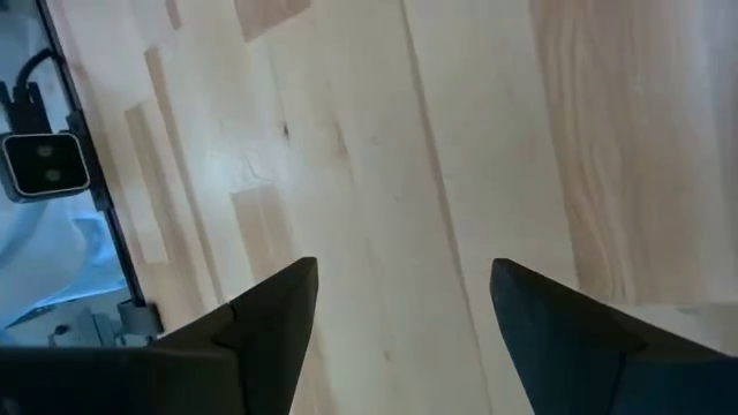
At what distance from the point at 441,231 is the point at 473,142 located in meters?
0.040

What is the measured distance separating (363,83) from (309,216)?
0.073 m

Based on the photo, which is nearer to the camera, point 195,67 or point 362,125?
point 362,125

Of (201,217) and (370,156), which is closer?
(370,156)

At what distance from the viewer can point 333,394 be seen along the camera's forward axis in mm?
217

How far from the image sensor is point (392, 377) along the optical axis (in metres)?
0.192

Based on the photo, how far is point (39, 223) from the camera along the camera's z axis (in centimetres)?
59.1

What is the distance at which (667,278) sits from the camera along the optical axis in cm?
12.4

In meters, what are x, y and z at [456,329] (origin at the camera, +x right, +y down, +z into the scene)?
(0.039, 0.054, 0.167)

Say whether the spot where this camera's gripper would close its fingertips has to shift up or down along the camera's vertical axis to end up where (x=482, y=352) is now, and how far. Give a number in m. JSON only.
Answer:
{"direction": "down", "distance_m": 0.044}

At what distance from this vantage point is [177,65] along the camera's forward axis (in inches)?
8.75

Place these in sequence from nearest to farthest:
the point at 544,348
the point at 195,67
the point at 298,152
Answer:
the point at 544,348, the point at 298,152, the point at 195,67

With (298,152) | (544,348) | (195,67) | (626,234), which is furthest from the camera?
(195,67)

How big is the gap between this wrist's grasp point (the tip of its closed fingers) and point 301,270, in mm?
32

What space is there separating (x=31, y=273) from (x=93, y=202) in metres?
0.476

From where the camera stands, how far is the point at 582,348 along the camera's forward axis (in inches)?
2.62

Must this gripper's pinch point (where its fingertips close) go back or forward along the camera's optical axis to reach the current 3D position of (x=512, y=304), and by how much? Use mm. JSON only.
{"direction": "back", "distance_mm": 17}

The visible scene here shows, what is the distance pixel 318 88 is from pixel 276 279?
0.115 metres

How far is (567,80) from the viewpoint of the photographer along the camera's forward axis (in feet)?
0.411

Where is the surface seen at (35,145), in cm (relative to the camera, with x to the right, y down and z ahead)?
(-23.5, -4.5, 26.0)

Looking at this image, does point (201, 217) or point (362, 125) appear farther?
point (201, 217)

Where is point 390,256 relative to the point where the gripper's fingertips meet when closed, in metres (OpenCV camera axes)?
(-0.001, 0.003, 0.067)

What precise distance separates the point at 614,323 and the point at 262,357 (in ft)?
0.208

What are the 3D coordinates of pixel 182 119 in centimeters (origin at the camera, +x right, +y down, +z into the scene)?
(-11.6, -5.6, 23.0)

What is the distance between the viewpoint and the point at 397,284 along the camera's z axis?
178mm

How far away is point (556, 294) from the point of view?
79mm

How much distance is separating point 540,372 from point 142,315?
1.030 ft
